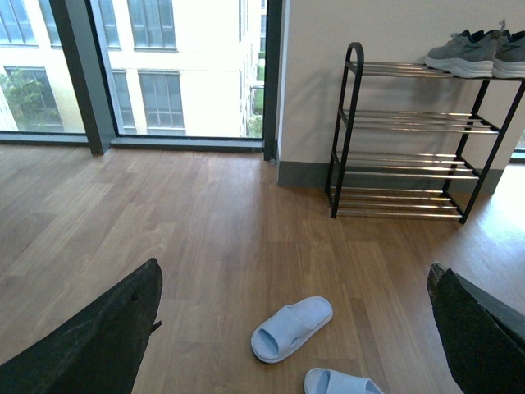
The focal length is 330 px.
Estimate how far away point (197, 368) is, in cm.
61.7
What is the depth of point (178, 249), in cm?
90.0
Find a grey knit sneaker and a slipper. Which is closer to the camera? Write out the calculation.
Grey knit sneaker: pixel (465, 57), depth ≈ 78.6 cm
Slipper: pixel (290, 327), depth ≈ 64.7 cm
Depths: 64.7 < 78.6
Closer: slipper
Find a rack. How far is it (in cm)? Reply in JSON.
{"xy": [436, 168], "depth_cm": 112.2}
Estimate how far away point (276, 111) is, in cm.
136.8
